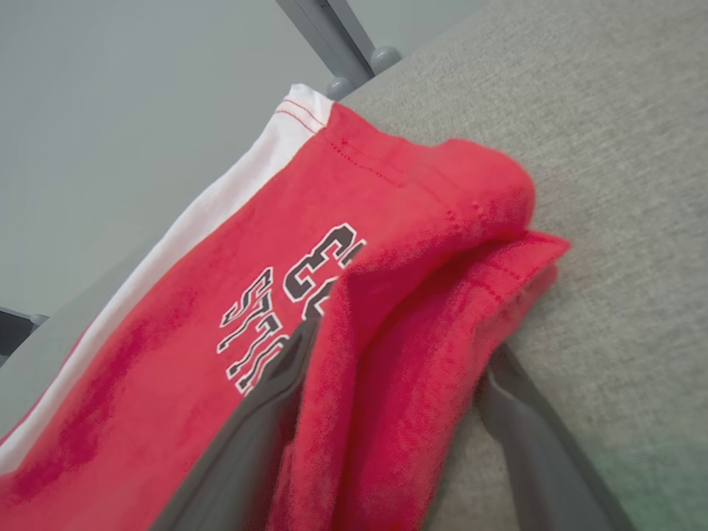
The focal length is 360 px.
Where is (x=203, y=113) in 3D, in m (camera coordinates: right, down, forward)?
(-0.216, -0.218, 0.564)

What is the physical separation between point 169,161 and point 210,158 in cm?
6.5

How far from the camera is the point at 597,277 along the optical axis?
79 mm

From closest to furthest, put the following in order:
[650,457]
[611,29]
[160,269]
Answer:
1. [650,457]
2. [611,29]
3. [160,269]

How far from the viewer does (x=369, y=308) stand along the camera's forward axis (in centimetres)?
8.0

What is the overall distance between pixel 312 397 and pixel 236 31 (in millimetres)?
527

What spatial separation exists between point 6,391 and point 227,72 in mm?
439

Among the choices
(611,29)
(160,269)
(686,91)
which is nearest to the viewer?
(686,91)

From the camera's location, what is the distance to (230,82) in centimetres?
52.7

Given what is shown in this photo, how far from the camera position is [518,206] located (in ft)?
0.256

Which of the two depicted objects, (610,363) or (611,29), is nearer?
(610,363)

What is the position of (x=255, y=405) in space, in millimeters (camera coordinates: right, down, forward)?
(-20, 29, 74)

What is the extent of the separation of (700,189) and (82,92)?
66.8 centimetres

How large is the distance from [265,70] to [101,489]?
51.7 cm

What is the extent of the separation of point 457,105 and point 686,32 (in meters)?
0.072

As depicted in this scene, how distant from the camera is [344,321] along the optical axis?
0.076m

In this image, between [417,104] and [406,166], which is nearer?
[406,166]

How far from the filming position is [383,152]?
0.144m

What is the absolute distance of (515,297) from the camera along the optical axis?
0.262 feet

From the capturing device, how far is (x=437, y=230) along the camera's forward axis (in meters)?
0.076

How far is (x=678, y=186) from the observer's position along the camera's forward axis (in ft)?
0.255

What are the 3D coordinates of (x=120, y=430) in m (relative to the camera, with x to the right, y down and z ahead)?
(-0.088, 0.062, 0.140)

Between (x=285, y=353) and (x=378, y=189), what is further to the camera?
(x=378, y=189)
